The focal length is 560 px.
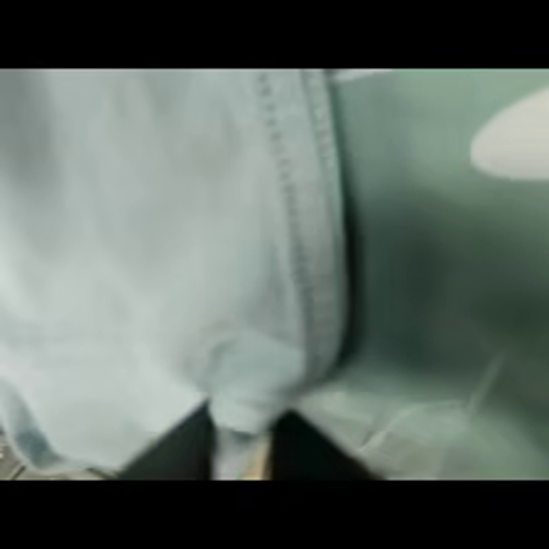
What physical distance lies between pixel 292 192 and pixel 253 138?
0.015m

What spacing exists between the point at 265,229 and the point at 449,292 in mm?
47

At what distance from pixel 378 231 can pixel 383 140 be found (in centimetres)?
2.4

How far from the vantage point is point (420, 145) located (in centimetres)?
10.8

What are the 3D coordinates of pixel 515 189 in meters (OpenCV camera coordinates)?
(0.051, -0.021, 0.104)

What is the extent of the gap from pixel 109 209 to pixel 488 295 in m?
0.113

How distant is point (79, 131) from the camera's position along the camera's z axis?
0.521 ft

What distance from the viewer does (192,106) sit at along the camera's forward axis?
13.0 cm

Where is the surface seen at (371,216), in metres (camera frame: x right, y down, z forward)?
(0.030, -0.020, 0.127)

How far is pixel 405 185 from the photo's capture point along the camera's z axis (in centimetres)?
11.6

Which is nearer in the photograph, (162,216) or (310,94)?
(310,94)

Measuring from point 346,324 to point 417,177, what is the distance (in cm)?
5.3

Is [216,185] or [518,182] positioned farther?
[216,185]

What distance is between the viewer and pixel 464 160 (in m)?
0.105

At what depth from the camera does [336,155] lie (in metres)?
0.121

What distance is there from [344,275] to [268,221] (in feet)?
0.079

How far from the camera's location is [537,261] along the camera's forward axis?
4.40 inches

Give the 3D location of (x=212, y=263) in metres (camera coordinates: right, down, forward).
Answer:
(-0.008, -0.012, 0.163)

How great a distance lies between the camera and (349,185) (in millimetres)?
125

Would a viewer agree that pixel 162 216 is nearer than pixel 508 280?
No

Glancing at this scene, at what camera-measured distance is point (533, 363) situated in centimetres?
13.3
